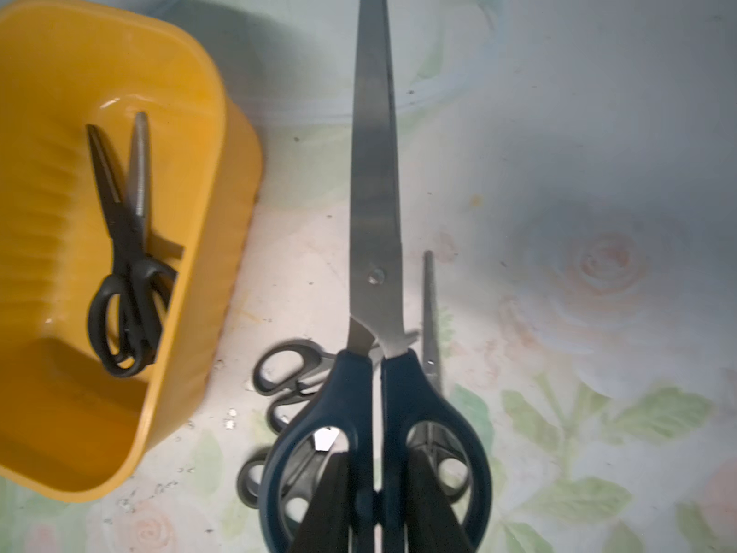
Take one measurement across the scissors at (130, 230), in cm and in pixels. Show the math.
Real size ~ 15.5 cm
Edges: (130, 146), (132, 375)
Size in pixels = sqrt((132 - 130)**2 + (375 - 146)**2) = 229 px
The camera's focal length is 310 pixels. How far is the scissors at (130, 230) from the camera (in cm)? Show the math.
Distance = focal length * real size / size in pixels = 310 * 15.5 / 229 = 21.0 cm
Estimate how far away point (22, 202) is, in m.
0.215
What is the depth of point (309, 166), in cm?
22.0
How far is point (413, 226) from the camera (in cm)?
21.1
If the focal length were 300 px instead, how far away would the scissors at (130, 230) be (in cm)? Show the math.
Distance = focal length * real size / size in pixels = 300 * 15.5 / 229 = 20.3 cm
